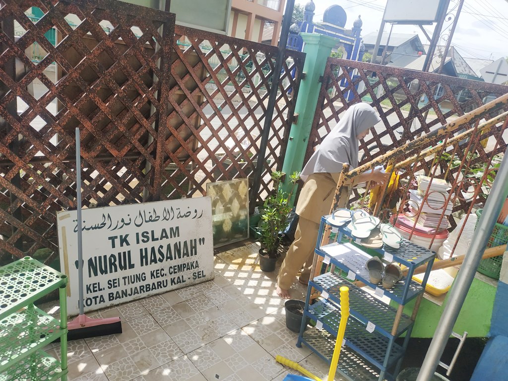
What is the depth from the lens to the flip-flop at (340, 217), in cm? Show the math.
Edges: (328, 223), (351, 210)
Physical span parallel to the image plane ≈ 14.3 cm
Span in the image = √((351 - 328)² + (223 - 210)²) = 26 px
Focal length ≈ 350 px
Distance from the camera = focal length × physical span / span in the image = 350 × 14.3 / 26 = 192.5 cm
